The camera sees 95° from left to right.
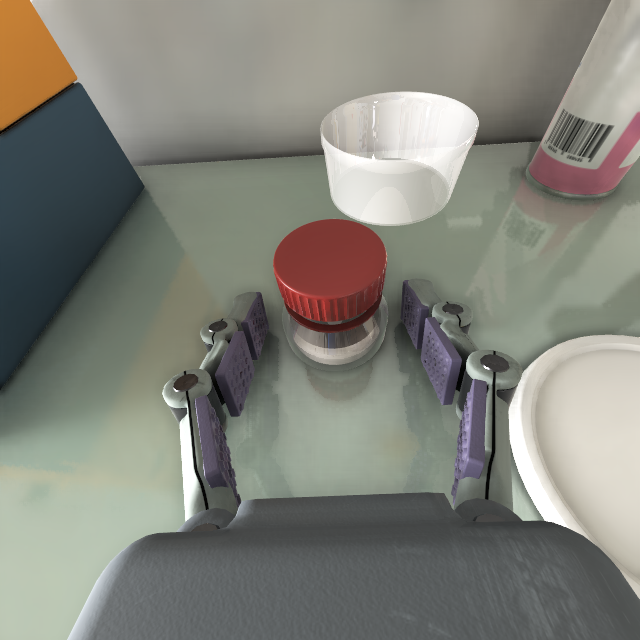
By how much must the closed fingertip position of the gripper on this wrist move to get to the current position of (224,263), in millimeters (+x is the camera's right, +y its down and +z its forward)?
(-70, -37, 55)

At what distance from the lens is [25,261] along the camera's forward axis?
0.542 ft

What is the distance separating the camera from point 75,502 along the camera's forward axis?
0.395ft

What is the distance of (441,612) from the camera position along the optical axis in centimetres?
3.6

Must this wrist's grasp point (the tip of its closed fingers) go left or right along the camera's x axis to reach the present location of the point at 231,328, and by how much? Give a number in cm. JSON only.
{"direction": "left", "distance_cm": 4.3}

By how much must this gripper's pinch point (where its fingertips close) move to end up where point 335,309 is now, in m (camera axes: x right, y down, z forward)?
(-0.001, -0.003, -0.034)

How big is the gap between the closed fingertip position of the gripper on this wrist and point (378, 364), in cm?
3.2

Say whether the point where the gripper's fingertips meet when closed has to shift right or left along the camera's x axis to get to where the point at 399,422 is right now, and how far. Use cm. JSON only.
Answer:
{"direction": "right", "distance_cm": 2.8}

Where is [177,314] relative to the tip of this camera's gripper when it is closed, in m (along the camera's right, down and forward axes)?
(-0.091, -0.003, 0.033)

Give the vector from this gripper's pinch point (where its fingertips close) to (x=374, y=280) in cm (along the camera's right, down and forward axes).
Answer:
(1.3, -1.4, -3.7)

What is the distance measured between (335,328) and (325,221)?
0.150ft

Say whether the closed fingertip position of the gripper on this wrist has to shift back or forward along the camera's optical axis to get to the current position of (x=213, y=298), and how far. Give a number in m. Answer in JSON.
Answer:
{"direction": "forward", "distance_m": 0.038}

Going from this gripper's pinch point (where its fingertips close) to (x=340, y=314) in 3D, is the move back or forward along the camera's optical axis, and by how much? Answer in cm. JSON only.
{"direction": "back", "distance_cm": 3.1}

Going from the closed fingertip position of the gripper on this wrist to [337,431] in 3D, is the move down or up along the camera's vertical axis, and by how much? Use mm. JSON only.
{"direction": "down", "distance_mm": 49}

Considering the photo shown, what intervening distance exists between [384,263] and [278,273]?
0.129 feet

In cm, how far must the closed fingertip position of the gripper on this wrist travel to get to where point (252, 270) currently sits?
7.7

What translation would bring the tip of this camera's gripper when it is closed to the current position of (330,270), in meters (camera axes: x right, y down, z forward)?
(-0.003, -0.018, -0.033)

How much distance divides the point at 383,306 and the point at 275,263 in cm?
5.5

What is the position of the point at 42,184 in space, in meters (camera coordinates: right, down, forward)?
(-0.166, -0.081, 0.174)

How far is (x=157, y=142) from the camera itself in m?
0.278
